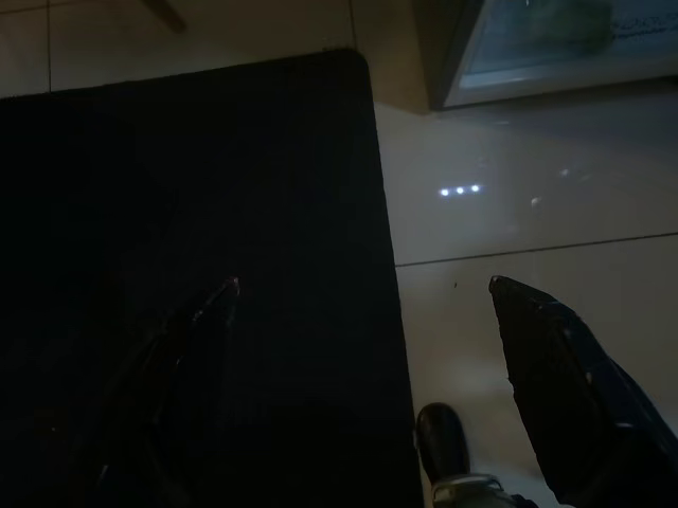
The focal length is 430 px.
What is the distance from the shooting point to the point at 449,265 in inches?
25.45

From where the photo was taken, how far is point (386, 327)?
2.088 ft

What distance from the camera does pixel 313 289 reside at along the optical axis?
0.65 m

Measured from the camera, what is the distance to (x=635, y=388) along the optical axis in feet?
0.23

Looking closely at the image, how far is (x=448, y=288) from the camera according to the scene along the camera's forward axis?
0.64 metres

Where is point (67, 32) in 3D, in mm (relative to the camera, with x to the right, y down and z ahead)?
(-531, -426, 830)

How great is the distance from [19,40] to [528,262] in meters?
1.02

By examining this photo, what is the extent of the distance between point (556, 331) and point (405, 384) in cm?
57.3

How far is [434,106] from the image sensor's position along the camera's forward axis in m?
0.67

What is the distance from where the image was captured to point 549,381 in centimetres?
8.0

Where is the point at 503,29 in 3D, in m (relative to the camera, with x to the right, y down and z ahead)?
(0.186, -0.259, 0.497)

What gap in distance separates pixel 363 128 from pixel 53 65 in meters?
0.63

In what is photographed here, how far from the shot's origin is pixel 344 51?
28.19 inches

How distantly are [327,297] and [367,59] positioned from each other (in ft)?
1.29

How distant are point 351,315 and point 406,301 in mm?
84

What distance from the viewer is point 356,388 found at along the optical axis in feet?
2.05

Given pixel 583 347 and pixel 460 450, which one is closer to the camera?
pixel 583 347

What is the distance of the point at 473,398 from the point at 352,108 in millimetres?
480

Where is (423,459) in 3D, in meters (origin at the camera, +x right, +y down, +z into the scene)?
(0.112, 0.289, 0.600)

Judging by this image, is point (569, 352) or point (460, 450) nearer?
point (569, 352)
